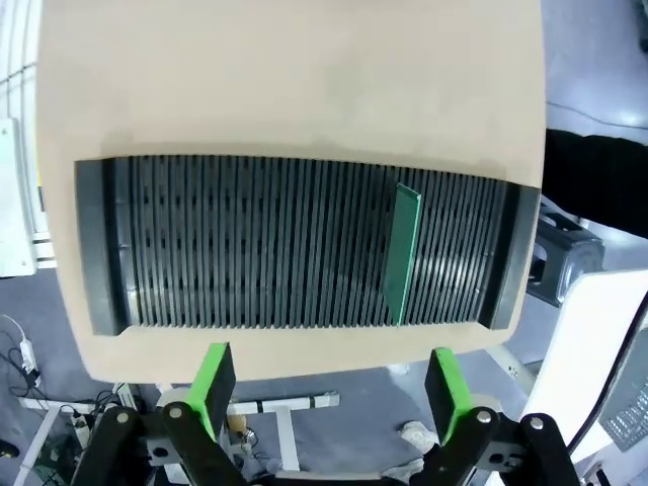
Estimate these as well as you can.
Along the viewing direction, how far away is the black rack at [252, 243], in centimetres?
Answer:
34.5 cm from the camera.
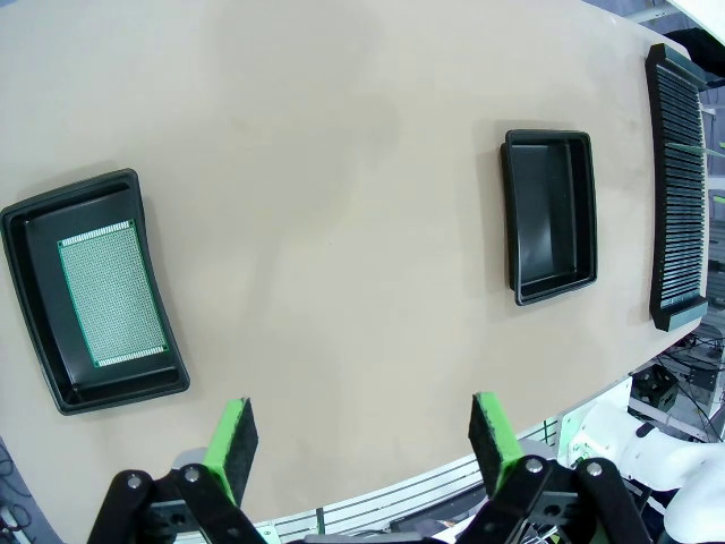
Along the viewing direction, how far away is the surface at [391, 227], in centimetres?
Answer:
39.3 cm from the camera.
